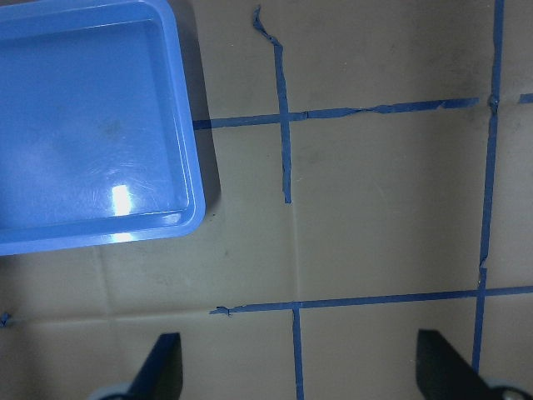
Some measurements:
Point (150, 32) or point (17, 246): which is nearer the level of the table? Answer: Point (150, 32)
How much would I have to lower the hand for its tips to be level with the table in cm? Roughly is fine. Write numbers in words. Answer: Thirty-one centimetres
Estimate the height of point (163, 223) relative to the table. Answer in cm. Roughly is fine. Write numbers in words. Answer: Two centimetres
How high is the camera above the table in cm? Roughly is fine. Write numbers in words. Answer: Forty-five centimetres
